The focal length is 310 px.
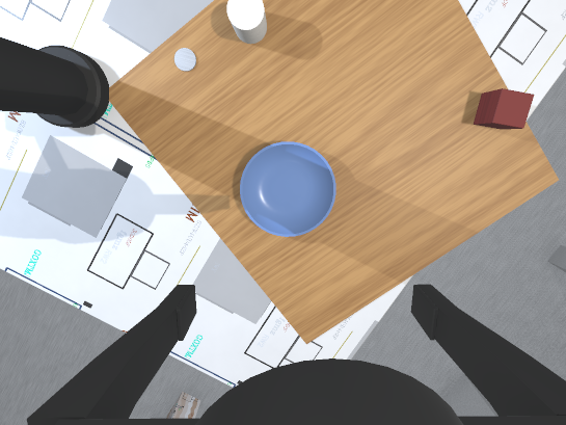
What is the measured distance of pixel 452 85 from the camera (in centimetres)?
36.2

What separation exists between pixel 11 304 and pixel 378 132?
1.780 metres

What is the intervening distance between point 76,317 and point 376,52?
5.415 ft

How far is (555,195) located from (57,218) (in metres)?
1.695

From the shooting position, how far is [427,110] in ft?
1.211

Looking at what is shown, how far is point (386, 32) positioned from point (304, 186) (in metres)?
0.205

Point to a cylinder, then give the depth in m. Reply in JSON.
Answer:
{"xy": [247, 16], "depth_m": 0.306}

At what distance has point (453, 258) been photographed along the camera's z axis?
135.1 cm

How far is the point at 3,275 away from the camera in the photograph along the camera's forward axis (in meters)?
1.396

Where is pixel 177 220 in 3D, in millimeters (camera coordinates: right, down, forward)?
(-139, 10, 408)

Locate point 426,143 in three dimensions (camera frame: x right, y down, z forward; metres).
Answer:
(0.181, -0.087, 0.379)

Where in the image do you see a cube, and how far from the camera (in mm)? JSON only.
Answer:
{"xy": [503, 109], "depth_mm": 332}

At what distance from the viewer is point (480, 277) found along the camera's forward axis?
137.2 cm

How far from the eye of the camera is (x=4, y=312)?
1438 millimetres

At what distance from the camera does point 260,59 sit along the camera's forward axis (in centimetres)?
35.8

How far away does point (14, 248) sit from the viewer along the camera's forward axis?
1.377ft

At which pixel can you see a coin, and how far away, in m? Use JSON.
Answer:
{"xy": [185, 59], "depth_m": 0.357}

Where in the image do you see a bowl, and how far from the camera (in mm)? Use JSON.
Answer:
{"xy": [288, 189], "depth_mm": 391}
